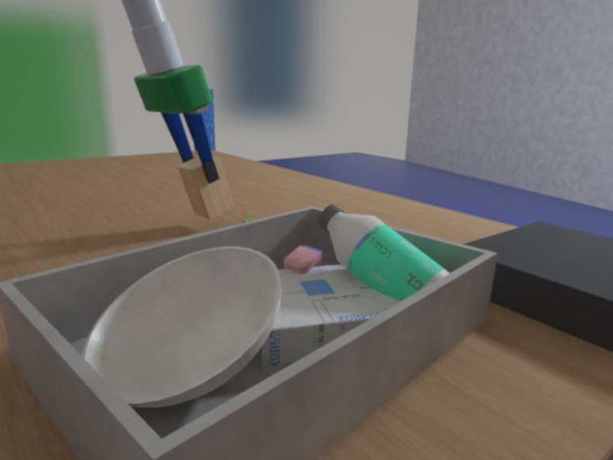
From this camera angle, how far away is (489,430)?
0.322 metres

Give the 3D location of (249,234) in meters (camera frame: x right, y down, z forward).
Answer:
(-0.070, 0.005, 0.544)

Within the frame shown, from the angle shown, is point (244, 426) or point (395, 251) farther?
point (395, 251)

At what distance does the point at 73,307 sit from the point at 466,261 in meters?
0.391

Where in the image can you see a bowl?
(186,326)

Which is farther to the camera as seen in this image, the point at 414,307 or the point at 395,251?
the point at 395,251

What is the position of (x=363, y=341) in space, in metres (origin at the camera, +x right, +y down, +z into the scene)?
(0.038, 0.075, 0.303)

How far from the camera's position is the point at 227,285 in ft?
1.386

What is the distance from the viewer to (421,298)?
354mm

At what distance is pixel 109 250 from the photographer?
65.6 centimetres

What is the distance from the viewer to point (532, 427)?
32.6cm

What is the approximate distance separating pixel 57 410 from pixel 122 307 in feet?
0.369

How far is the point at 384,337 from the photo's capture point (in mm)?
324

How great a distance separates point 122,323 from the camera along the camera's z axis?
398mm

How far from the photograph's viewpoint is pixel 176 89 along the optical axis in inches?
24.17

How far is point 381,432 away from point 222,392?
124mm

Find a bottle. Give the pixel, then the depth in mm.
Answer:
(378,254), 443 mm

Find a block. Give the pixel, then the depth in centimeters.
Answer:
(204,191), 72.0 centimeters

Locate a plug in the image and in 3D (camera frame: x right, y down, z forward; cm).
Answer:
[302,259], at (-0.4, 3.3, 49.7)

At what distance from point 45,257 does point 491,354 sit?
58.3cm

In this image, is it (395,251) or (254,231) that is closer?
(395,251)
